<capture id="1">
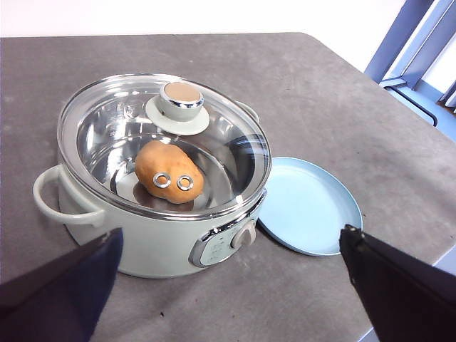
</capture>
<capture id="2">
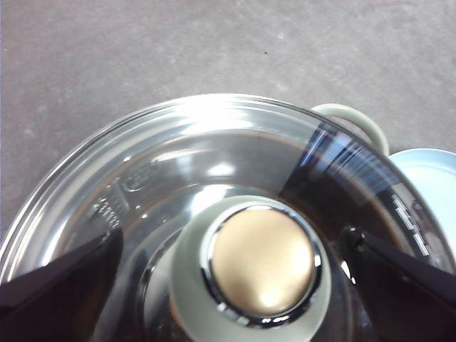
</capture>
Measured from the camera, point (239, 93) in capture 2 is 39.9 cm away.
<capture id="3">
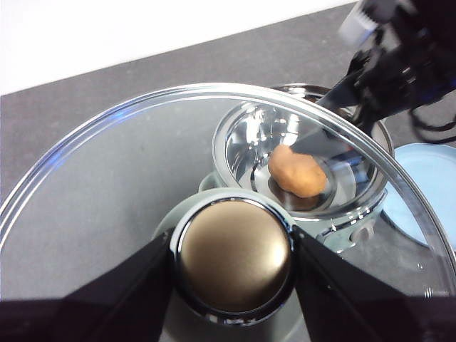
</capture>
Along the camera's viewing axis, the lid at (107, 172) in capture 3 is 59.6 cm out.
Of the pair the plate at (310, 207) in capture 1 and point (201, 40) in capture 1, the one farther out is point (201, 40) in capture 1.
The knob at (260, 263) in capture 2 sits 12.4 cm from the camera.
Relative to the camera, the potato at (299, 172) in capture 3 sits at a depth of 45.6 cm.
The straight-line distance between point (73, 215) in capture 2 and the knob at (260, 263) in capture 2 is 12.2 cm.
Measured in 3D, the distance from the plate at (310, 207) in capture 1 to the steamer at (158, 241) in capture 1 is 30.8 cm.
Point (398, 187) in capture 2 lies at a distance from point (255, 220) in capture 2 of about 12.9 cm.
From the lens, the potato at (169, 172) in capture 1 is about 38.4 cm away.
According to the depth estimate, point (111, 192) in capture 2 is 20.3 cm from the camera.
